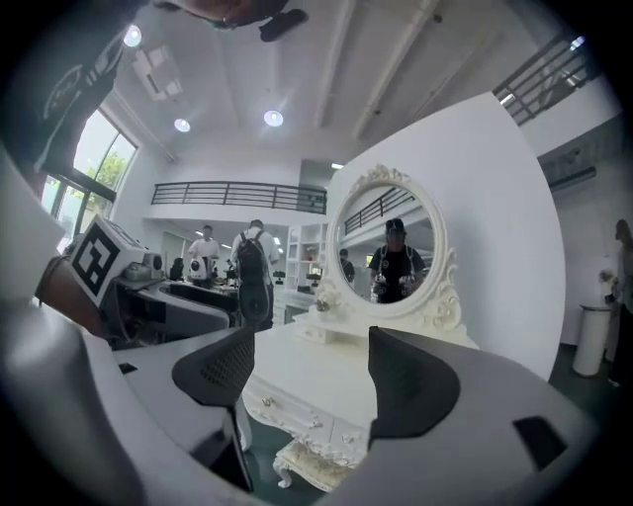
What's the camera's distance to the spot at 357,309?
It's 0.635 meters away.
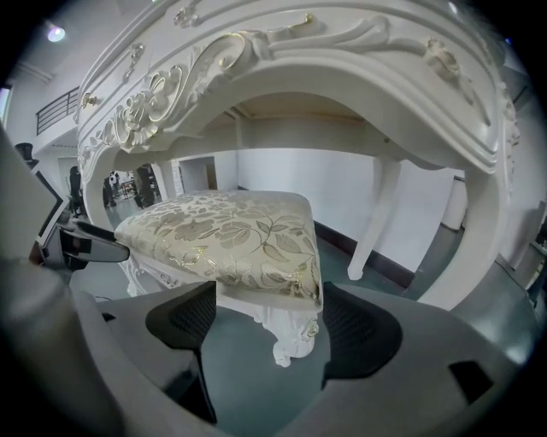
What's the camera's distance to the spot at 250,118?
It's 0.308 meters away.
